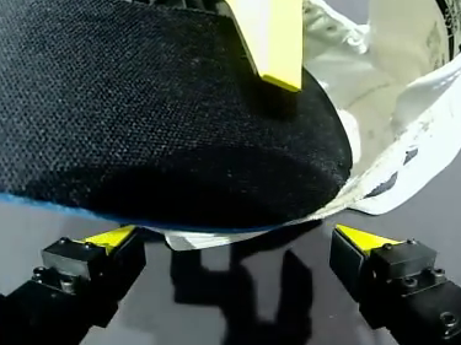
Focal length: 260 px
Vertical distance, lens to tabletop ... 19.2 cm
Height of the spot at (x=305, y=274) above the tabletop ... 0.0 cm
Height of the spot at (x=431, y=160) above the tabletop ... 4.4 cm
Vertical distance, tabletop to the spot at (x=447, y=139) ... 5.1 cm
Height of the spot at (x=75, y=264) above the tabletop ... 12.2 cm
